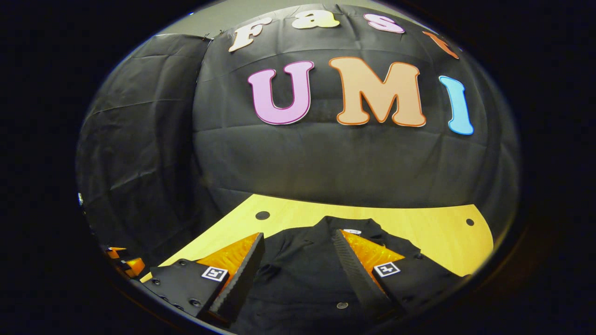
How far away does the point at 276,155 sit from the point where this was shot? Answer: 0.647 m
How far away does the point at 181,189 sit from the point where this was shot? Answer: 0.744 m
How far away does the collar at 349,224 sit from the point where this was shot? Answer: 0.449 m
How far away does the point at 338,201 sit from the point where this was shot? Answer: 0.633 m
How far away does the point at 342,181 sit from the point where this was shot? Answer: 0.592 m
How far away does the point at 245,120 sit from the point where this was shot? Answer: 0.620 m
